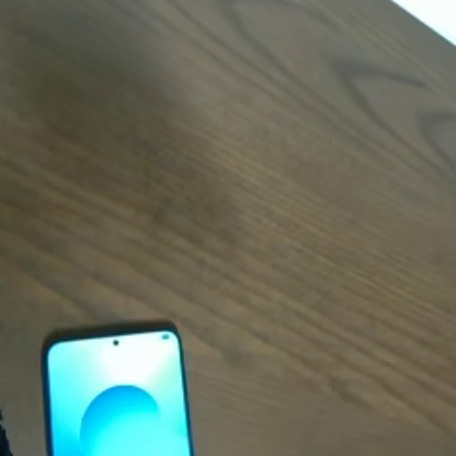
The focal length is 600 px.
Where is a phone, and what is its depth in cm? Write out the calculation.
Position in the image: (114, 367)
Edges: (47, 445), (189, 436)
Apparent size = √((189 - 47)² + (445 - 436)²) = 142 px
Real size ≈ 7.4 cm
Distance = focal length × real size / apparent size = 600 × 7.4 / 142 = 31.3 cm
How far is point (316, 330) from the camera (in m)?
0.405
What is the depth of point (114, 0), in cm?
38.7
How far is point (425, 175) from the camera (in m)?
0.502
